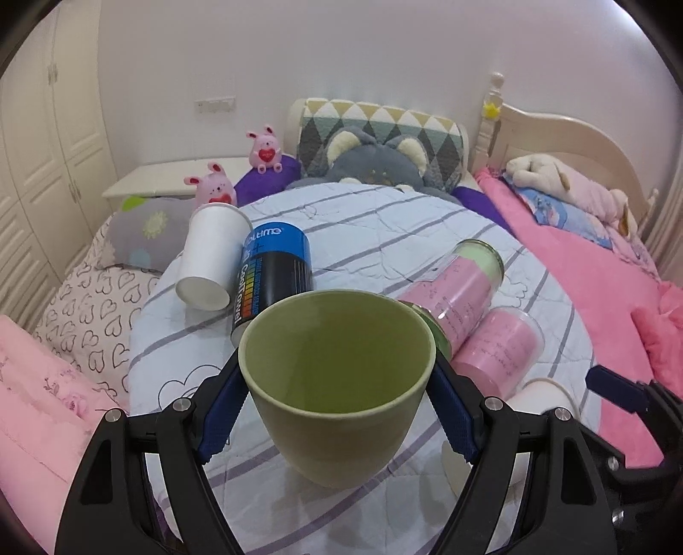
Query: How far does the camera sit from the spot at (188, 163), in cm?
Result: 117.8 centimeters
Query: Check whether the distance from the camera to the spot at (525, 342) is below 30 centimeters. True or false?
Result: True
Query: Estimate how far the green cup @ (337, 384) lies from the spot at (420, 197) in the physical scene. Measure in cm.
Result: 39.0 centimeters
